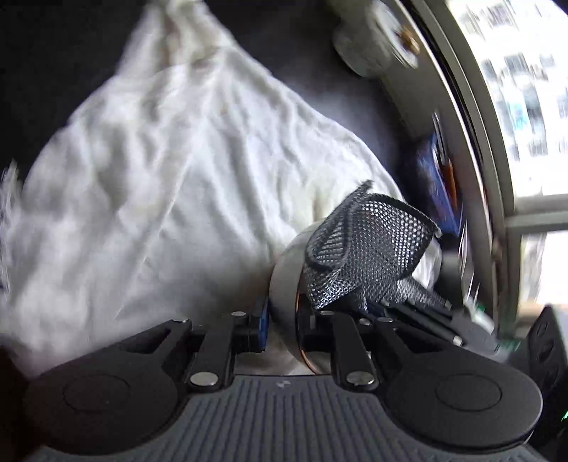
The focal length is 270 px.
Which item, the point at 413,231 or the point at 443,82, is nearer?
the point at 413,231

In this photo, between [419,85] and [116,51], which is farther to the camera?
[419,85]

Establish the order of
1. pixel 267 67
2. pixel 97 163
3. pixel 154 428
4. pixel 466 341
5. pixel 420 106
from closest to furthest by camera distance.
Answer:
1. pixel 154 428
2. pixel 97 163
3. pixel 466 341
4. pixel 267 67
5. pixel 420 106

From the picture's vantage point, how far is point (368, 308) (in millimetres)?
174

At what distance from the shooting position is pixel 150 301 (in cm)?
14.2

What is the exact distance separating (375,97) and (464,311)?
43.7 cm

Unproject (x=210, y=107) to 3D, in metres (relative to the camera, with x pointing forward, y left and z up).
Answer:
(0.171, 0.052, 0.093)

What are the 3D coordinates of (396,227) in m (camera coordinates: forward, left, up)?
(0.151, -0.069, 0.006)

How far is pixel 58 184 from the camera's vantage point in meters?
0.104

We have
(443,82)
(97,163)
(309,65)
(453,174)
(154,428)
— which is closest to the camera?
(154,428)

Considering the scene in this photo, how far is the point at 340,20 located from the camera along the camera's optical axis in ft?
1.018

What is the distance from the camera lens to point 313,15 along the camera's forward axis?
0.881 feet

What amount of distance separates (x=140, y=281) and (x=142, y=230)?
0.098 ft

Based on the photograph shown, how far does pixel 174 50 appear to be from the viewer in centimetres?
14.2

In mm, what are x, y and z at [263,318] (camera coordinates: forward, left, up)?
(111, 8, -35)

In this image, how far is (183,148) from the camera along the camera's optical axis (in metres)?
0.150

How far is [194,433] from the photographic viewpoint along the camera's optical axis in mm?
42

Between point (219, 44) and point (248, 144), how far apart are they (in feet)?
0.282

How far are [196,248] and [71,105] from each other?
0.127 metres

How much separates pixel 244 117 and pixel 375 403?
19.8 centimetres

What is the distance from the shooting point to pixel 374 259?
0.161 meters

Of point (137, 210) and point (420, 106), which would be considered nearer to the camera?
point (137, 210)

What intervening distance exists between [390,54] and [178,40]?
0.831ft
